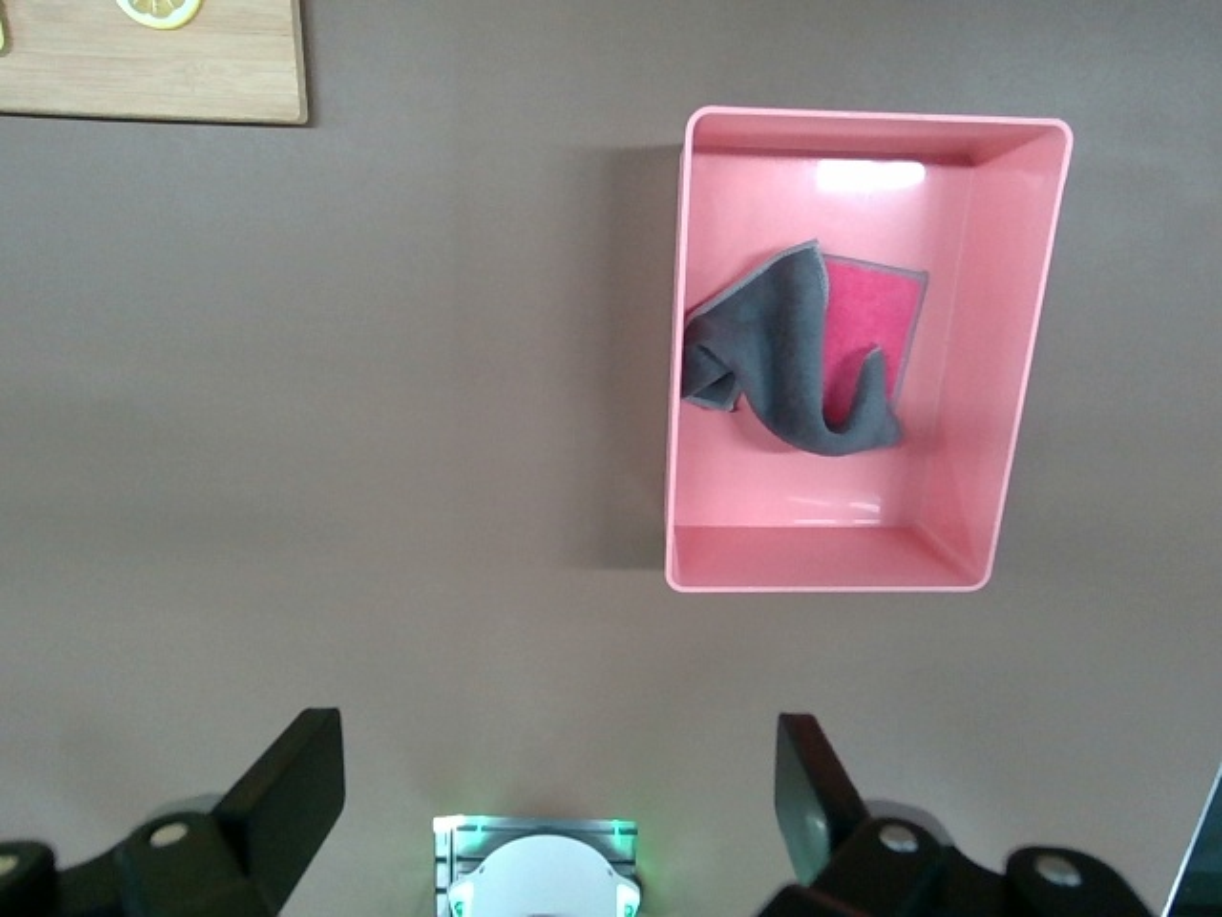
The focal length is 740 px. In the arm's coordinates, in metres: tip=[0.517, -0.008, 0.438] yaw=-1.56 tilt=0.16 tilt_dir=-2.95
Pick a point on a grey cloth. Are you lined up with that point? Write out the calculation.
Grey cloth: pixel (753, 342)
Where the gripper would land: (579, 387)
Gap right in the picture ≈ 0.131 m
Gap up in the picture ≈ 0.036 m
Picture right, in the arm's axes = (cos(yaw), sin(yaw)) = (cos(-1.56), sin(-1.56)) = (0.011, -1.000)
Picture up, in the arm's axes = (-sin(yaw), cos(yaw)) = (1.000, 0.011)
Move = gap right × picture right + gap up × picture up = 0.131 × (0.011, -1.000) + 0.036 × (1.000, 0.011) = (0.037, -0.131) m
New position = tip + move = (0.517, -0.008) + (0.037, -0.131) = (0.554, -0.139) m
Distance to move = √(0.037² + (-0.131)²) = 0.136 m
Lined up (within 0.02 m)? 0.136 ≥ 0.02, so no
